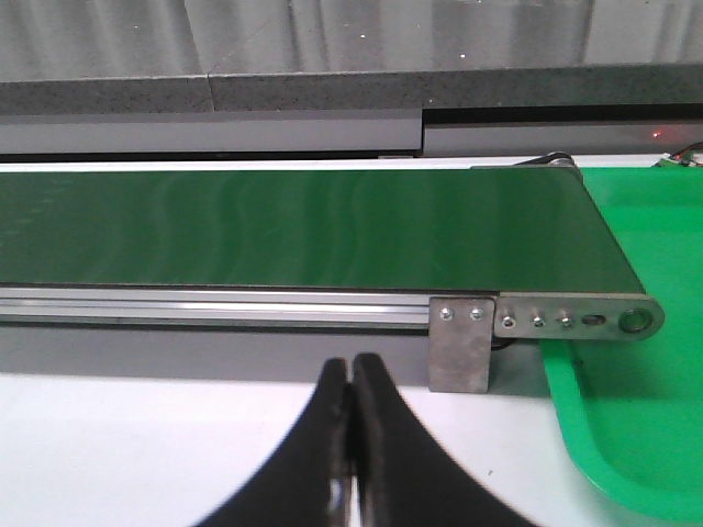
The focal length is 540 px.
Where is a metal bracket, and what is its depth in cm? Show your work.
Position in the image: (461, 346)
Endpoints: (429, 344), (491, 346)
Size in pixels = √((491 - 429)² + (346 - 344)²) = 62 px
Actual size ≈ 3.4 cm
Depth = focal length · actual size / size in pixels = 540 · 3.4 / 62 = 29.6 cm
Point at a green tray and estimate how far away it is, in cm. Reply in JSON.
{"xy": [643, 406], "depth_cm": 29.6}
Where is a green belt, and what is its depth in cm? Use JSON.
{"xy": [287, 225], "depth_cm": 35.2}
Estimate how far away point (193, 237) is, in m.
0.345
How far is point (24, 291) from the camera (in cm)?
31.4
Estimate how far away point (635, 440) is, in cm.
27.8
